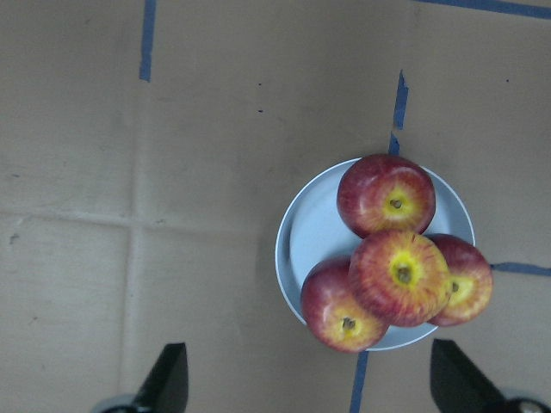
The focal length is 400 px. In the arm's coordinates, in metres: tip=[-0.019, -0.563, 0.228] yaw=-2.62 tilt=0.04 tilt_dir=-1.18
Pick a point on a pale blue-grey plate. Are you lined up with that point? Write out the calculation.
Pale blue-grey plate: pixel (315, 233)
Going straight down, the gripper lands at: (290, 254)
Gap right in the picture ~ 0.024 m
Gap up in the picture ~ 0.020 m
Picture right, in the arm's axes = (cos(yaw), sin(yaw)) = (cos(-2.62), sin(-2.62)) = (-0.867, -0.498)
Picture up, in the arm's axes = (-sin(yaw), cos(yaw)) = (0.498, -0.867)
Move = gap right * picture right + gap up * picture up = 0.024 * (-0.867, -0.498) + 0.020 * (0.498, -0.867) = (-0.011, -0.029) m
New position = tip + move = (-0.019, -0.563) + (-0.011, -0.029) = (-0.030, -0.592) m
Distance to move = sqrt((-0.011)**2 + (-0.029)**2) = 0.031 m
Lined up (within 0.02 m)? 0.031 >= 0.02, so no
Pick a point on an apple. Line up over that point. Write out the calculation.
Apple: pixel (398, 277)
Going straight down, the gripper lands at: (290, 254)
Gap right in the picture ~ 0.071 m
Gap up in the picture ~ 0.001 m
Picture right, in the arm's axes = (cos(yaw), sin(yaw)) = (cos(-2.62), sin(-2.62)) = (-0.867, -0.498)
Picture up, in the arm's axes = (-sin(yaw), cos(yaw)) = (0.498, -0.867)
Move = gap right * picture right + gap up * picture up = 0.071 * (-0.867, -0.498) + 0.001 * (0.498, -0.867) = (-0.061, -0.036) m
New position = tip + move = (-0.019, -0.563) + (-0.061, -0.036) = (-0.080, -0.599) m
Distance to move = sqrt((-0.061)**2 + (-0.036)**2) = 0.071 m
Lined up to begin with (within 0.02 m)? 0.071 >= 0.02, so no
